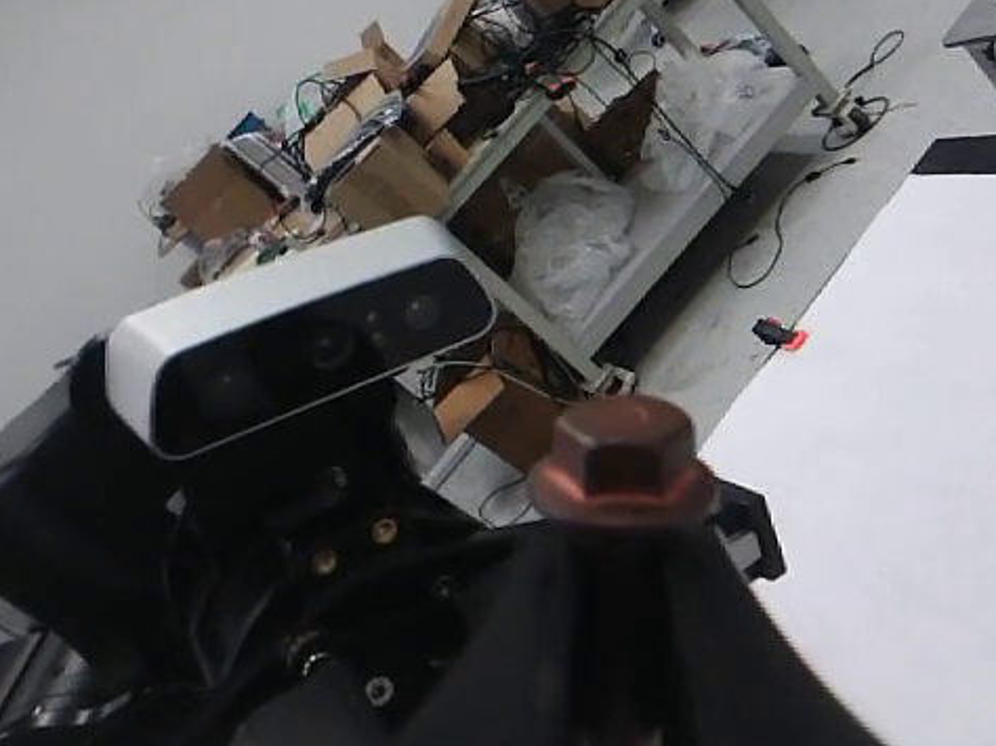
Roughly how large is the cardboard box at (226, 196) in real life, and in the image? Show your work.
Physical size ≈ 30.6 cm
Edges: (191, 232), (249, 174)
Apparent size = sqrt((249 - 191)^2 + (232 - 174)^2) = 82 px
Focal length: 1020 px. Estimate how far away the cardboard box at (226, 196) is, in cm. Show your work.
Depth = focal length * physical size / apparent size = 1020 * 30.6 / 82 = 380.6 cm
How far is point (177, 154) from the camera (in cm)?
419.4
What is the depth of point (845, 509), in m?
0.613
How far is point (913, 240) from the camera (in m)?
0.765
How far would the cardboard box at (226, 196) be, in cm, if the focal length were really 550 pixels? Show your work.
Depth = focal length * physical size / apparent size = 550 * 30.6 / 82 = 205.2 cm
